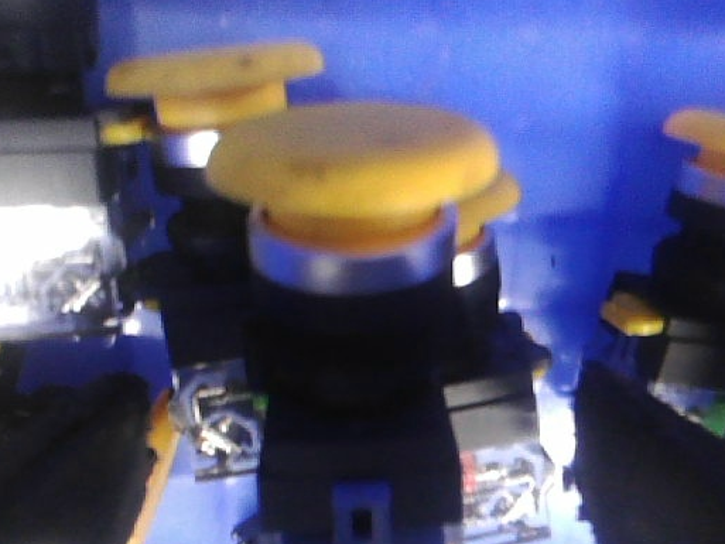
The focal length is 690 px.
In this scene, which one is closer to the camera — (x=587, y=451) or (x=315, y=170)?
(x=315, y=170)

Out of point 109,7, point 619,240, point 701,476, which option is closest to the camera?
point 701,476

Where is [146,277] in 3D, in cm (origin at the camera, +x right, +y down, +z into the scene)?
(-3.9, 0.1, 12.6)

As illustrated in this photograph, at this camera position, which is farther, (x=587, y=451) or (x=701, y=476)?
(x=587, y=451)

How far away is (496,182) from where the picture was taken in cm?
12.9

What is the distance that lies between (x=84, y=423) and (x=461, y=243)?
70 mm

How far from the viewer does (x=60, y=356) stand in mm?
150

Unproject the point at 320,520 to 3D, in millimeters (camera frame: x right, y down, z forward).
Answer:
(-6, 34, 97)

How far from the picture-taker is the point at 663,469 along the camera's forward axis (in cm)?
8.7

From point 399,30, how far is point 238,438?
3.44 inches

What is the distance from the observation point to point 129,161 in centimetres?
13.0

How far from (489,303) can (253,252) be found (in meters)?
0.056

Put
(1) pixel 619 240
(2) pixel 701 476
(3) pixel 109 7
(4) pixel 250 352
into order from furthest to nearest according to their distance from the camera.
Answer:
(1) pixel 619 240, (3) pixel 109 7, (4) pixel 250 352, (2) pixel 701 476

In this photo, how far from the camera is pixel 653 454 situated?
0.089 meters

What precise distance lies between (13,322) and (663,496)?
105 mm

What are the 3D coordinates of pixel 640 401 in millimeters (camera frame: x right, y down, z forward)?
(38, 18, 95)

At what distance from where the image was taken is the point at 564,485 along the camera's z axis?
0.570 feet

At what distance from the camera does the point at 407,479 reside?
0.096 meters

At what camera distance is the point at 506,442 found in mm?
138

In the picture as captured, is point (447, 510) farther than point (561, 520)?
No

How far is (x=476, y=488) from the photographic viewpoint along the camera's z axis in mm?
147

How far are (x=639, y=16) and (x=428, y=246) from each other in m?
0.087

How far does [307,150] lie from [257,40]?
0.058 metres
